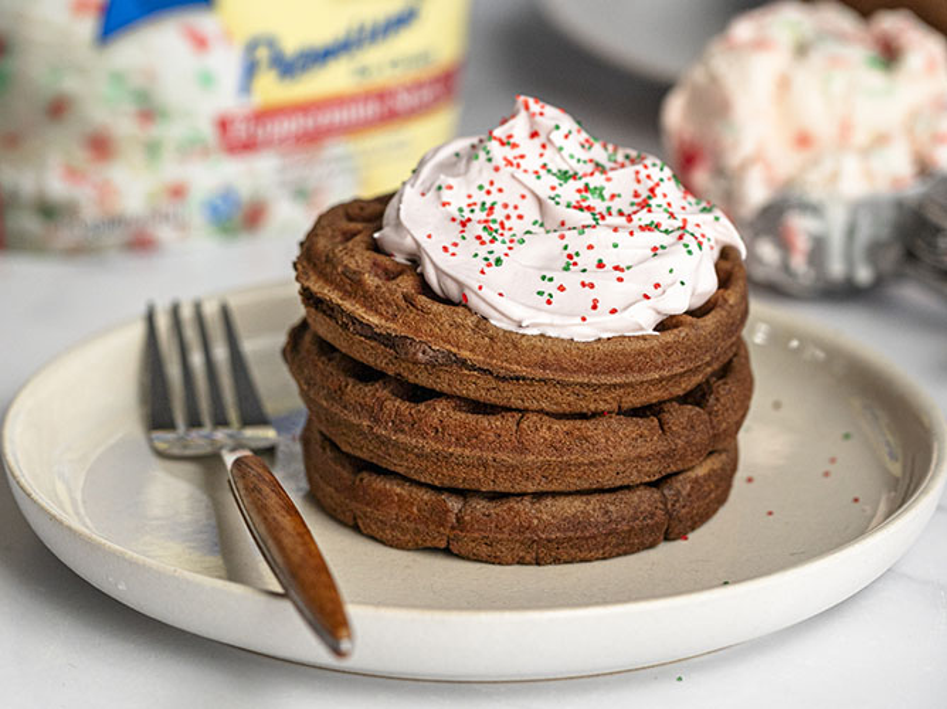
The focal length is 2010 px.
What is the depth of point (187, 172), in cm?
65.2
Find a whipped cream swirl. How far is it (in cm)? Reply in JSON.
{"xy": [557, 230], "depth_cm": 45.1}
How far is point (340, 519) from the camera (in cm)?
46.2
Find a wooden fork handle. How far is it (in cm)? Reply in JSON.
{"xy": [289, 549], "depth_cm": 39.4}
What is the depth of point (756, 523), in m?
0.468
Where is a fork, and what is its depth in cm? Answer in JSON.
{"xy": [243, 465], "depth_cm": 43.9}
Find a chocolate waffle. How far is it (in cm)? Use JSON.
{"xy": [505, 431], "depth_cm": 43.5}
